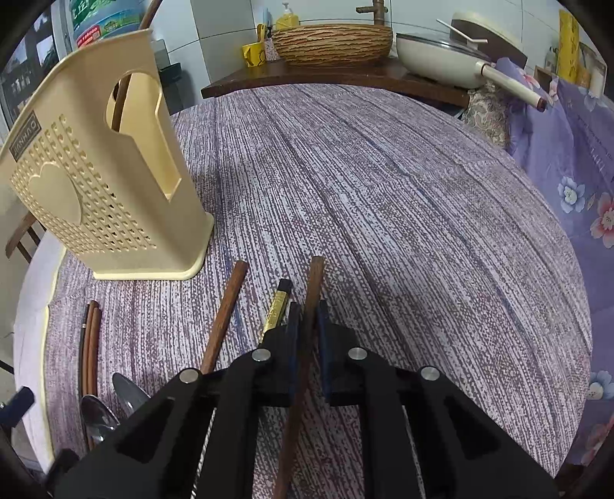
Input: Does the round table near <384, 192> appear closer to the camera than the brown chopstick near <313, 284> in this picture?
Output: no
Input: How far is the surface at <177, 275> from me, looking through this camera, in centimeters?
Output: I'd estimate 14.8 cm.
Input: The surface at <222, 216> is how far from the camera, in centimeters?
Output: It's about 18.4 cm away.
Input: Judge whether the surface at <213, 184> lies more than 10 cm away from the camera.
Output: yes
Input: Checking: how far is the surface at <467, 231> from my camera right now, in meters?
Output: Maybe 0.153 m.
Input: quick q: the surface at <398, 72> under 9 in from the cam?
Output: no
